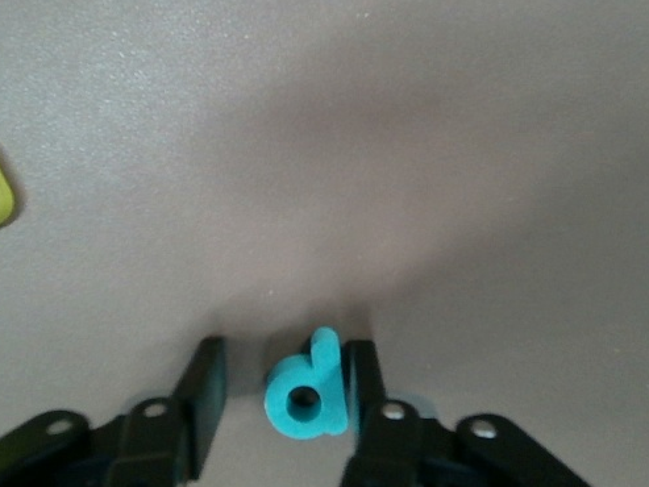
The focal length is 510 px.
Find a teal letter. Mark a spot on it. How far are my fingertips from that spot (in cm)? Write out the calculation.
Where the fingertips would meet: at (289, 371), depth ≈ 16.4 cm
Teal letter: at (300, 420), depth ≈ 15.1 cm
Ahead = object depth - fingertip depth = 15.1 - 16.4 = -1.3 cm
Right of the fingertips ≈ 0.4 cm
Down from the fingertips ≈ 1.0 cm
Straight-line distance = sqrt(ahead^2 + right^2 + down^2) = sqrt((-1.3)^2 + 0.4^2 + 1.0^2) = 1.7 cm
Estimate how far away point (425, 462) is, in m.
0.105
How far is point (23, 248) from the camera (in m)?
0.151
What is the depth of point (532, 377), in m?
0.157
